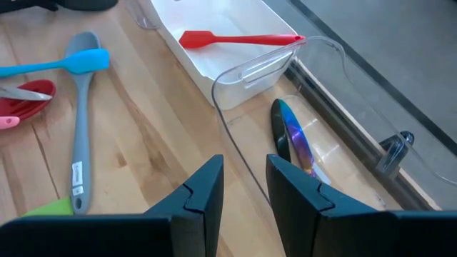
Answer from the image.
(1) Counting objects from the left edge of the photo, would the slim teal-handled utensil at [88, 61] be counted before the teal handle at [11, 71]?
Solution: no
(2) From the camera's view, to which side is the gripper displaced from the slim teal-handled utensil at [88, 61], right or left?
Solution: right
(3) Would a small move of the gripper to the camera's right take it farther from the red spatula at [196, 38]?
Solution: yes
(4) After a horizontal flip of the picture, would the teal handle at [11, 71] sit further to the right or left than the red spatula at [196, 38]?
Solution: right
